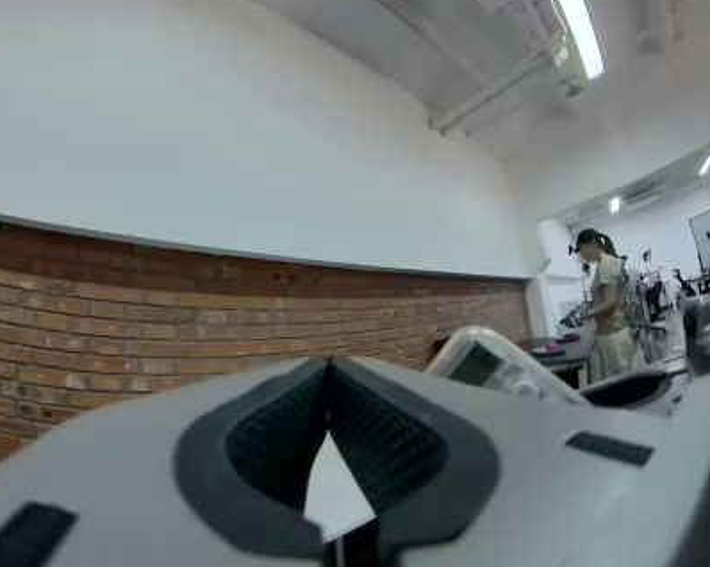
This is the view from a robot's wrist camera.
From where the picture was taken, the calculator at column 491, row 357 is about 16 cm away.
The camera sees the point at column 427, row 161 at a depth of 183 cm.
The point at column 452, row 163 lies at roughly 212 cm from the camera.
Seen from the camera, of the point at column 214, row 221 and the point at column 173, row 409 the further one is the point at column 214, row 221.
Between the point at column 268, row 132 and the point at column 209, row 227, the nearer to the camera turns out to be the point at column 209, row 227.
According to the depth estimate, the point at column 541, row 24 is 120 cm from the camera.
